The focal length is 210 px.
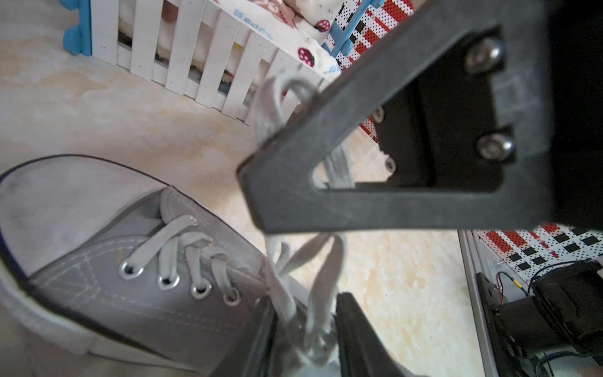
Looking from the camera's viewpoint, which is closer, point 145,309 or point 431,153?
point 431,153

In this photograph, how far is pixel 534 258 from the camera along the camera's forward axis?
1.786ft

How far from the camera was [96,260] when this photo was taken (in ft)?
0.30

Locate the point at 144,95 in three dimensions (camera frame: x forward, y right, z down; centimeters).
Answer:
(21.9, -16.6, -8.7)

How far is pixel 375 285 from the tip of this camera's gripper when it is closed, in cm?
17.8

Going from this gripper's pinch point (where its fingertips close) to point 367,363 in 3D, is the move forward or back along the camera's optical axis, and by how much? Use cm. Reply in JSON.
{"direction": "back", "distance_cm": 3.6}

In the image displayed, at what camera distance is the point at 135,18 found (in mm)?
196

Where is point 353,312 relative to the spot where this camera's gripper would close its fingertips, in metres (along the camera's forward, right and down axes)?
(-0.015, 0.018, -0.006)

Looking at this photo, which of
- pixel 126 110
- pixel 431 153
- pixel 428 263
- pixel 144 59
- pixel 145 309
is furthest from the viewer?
pixel 428 263

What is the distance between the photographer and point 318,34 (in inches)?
16.46

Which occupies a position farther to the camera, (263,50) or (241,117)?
(241,117)

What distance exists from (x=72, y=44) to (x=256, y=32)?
0.17m

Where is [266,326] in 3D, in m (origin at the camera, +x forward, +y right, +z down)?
(0.074, -0.013, 0.046)

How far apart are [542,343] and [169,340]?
1.511ft

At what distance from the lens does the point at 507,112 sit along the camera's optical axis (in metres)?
0.05

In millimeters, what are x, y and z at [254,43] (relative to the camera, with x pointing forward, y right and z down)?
(225, -53, -142)

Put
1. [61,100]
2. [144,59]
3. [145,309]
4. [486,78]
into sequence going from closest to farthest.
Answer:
1. [486,78]
2. [145,309]
3. [61,100]
4. [144,59]

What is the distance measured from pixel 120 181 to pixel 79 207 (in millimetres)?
23

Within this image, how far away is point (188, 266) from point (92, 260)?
0.04 metres

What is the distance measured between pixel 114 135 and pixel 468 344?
44.9cm

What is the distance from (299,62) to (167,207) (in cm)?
20.6

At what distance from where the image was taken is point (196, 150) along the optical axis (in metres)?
0.21

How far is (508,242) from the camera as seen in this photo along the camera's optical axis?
1.835 ft

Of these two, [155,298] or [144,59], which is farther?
[144,59]

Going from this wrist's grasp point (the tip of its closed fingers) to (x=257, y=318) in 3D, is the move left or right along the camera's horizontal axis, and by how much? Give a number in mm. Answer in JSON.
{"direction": "left", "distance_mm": 17}

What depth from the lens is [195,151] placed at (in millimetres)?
213

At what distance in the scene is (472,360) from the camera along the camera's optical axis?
0.26 metres
